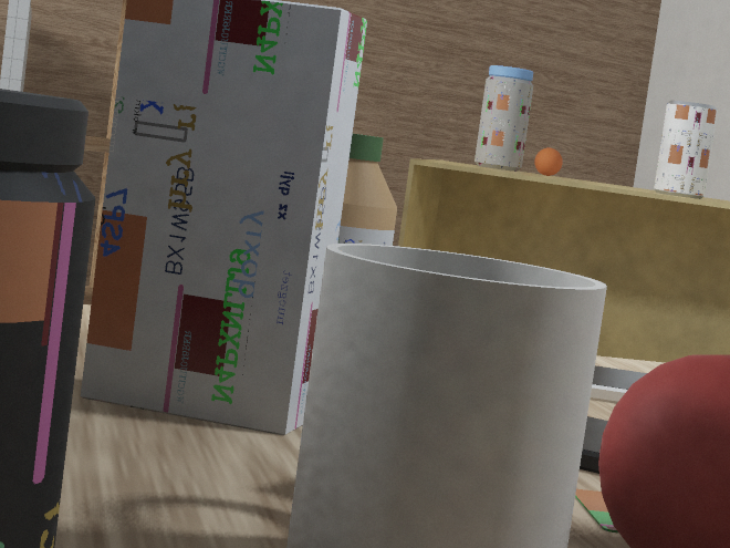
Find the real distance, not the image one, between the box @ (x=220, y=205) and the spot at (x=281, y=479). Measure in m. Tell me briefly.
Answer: Close to 0.122 metres.
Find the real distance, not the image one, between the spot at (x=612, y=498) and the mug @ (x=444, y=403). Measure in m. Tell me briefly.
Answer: Close to 0.097 metres.
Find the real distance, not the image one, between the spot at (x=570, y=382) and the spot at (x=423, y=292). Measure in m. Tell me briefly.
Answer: Close to 0.047 metres.
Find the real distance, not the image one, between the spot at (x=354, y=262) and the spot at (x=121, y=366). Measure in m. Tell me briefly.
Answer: Close to 0.236 metres.
